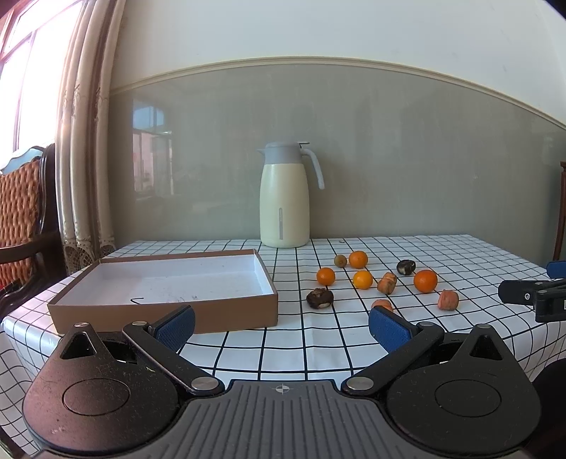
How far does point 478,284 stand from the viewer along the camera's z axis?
0.402 meters

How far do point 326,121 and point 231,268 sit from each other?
20.57 inches

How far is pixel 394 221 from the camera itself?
78.9 centimetres

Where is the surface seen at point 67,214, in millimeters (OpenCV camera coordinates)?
(-697, -95, 641)

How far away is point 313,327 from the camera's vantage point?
33.0 centimetres

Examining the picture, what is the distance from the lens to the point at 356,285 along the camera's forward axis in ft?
1.428

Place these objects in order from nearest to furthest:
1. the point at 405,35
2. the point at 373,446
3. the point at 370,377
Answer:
the point at 373,446, the point at 370,377, the point at 405,35

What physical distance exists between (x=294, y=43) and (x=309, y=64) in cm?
9.4

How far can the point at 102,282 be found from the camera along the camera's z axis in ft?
1.435

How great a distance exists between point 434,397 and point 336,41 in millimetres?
939

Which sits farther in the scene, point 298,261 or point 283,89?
point 283,89

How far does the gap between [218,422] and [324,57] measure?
89.7 centimetres

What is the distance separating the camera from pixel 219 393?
0.191 ft

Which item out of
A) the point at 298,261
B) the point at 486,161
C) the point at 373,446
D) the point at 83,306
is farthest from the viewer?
the point at 486,161

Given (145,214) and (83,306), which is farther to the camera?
(145,214)

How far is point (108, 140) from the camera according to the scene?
0.740 m

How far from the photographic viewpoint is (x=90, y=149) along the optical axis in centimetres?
65.9

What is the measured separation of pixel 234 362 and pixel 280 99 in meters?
0.722

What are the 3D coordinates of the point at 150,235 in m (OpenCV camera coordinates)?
(-0.444, -0.027, 0.814)

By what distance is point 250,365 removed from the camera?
0.258 meters

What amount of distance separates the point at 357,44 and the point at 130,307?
0.937 meters

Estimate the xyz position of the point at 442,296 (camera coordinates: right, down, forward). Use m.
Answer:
(0.237, 0.078, 0.336)
